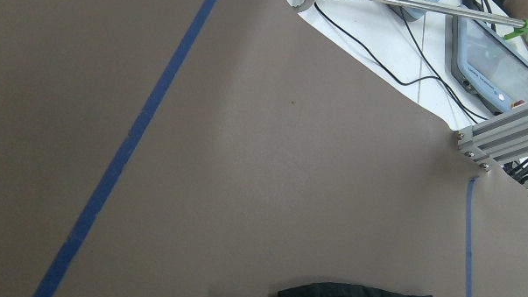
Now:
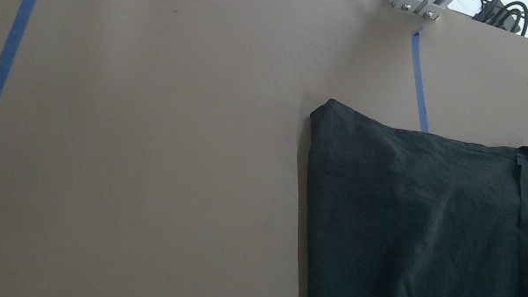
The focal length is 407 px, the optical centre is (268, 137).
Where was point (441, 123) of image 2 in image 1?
[481, 270]
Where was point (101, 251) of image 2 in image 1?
out of view
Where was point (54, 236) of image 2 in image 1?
out of view
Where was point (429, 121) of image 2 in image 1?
[472, 265]
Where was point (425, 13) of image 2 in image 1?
[482, 164]
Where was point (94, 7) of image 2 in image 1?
[231, 79]
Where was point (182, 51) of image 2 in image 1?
[293, 142]
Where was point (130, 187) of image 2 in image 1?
[231, 267]
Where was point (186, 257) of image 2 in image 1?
out of view
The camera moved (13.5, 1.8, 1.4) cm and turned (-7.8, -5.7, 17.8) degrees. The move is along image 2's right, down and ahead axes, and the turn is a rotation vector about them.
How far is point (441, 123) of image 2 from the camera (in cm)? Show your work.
Match in image 1: (481, 270)
Lens distortion: small
With the camera's turn undone = (481, 270) rotated by (7.8, 5.7, -17.8) degrees = (553, 139)
Shift in x = 553 − 441 = 112 px
Pixels from centre = 553 − 268 = 285 px
Depth = (focal length × move right − pixels from centre × move ahead) / shift = (407 × 13.5 − 285 × 1.4) / 112 = (5494.5 − 399) / 112 = 5095.5 / 112 = 45.5 cm
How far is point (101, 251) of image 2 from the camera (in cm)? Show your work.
Match in image 1: out of view, so can't triangulate
Depth ≈ 29.0 cm
